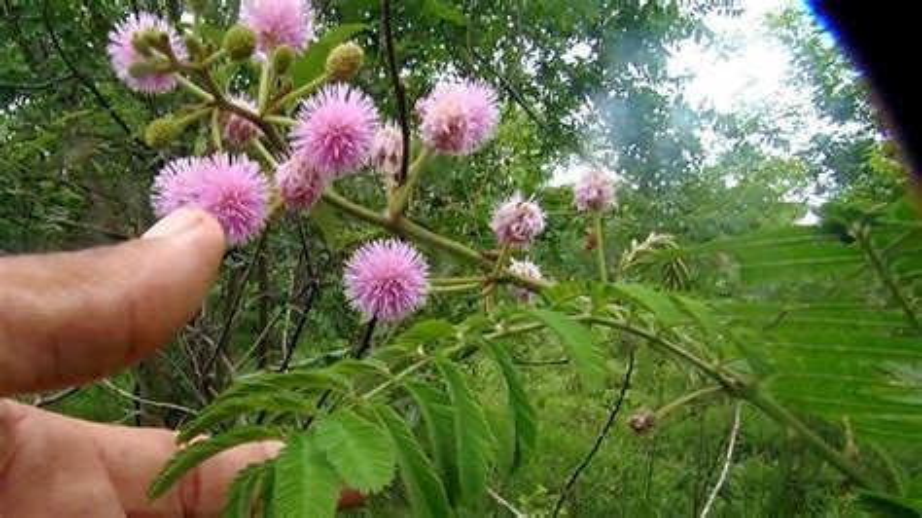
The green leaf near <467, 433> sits 49.9 centimetres from the camera.
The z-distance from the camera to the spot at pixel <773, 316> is 47.8 centimetres.
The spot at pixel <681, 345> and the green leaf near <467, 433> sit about 8.8 centimetres from each other.
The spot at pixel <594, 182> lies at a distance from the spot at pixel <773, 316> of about 20.1 centimetres.
